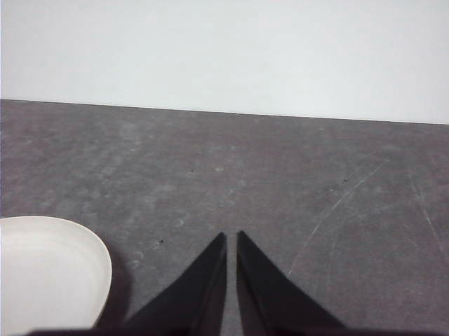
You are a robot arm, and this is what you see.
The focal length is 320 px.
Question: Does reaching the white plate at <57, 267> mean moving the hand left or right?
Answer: left

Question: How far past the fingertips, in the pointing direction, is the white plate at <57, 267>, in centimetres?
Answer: 13.4

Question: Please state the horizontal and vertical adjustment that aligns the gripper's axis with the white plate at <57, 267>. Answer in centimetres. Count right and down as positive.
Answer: [-15.9, 12.0]

